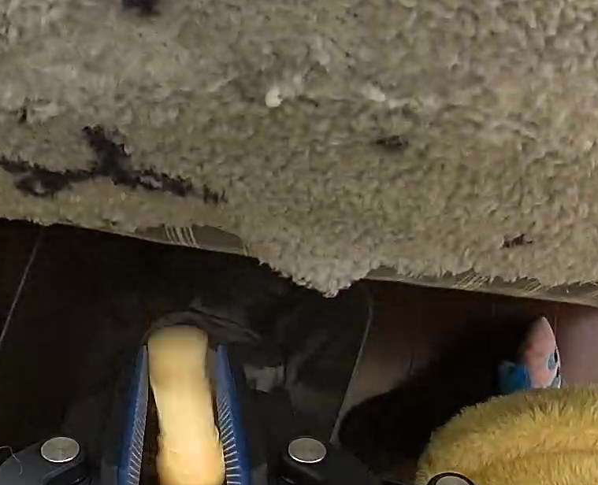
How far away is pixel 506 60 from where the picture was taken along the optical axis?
0.08 metres

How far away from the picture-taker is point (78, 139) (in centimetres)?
13.0

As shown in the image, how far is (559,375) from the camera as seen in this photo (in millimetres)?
408

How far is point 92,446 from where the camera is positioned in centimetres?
7.7

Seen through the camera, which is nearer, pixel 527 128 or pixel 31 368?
pixel 527 128

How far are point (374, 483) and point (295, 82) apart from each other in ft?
0.26

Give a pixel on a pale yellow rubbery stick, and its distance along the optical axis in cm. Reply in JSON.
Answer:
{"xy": [185, 416], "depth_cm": 9.9}

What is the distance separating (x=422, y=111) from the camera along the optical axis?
0.333 ft

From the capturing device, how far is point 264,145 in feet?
0.40

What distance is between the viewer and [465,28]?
0.261 ft

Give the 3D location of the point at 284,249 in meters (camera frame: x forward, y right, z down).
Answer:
(0.167, -0.005, 0.003)

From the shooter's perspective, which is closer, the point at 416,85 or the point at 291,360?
the point at 416,85

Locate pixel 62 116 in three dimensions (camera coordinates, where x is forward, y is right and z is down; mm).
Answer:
(118, -63, -35)

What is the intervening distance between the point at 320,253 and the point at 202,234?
6.0 cm

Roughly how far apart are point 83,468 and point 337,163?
0.302 ft

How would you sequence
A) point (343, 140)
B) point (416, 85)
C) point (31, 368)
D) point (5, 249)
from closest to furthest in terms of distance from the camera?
point (416, 85)
point (343, 140)
point (31, 368)
point (5, 249)

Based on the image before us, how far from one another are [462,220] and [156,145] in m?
0.09

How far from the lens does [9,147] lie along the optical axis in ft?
0.45
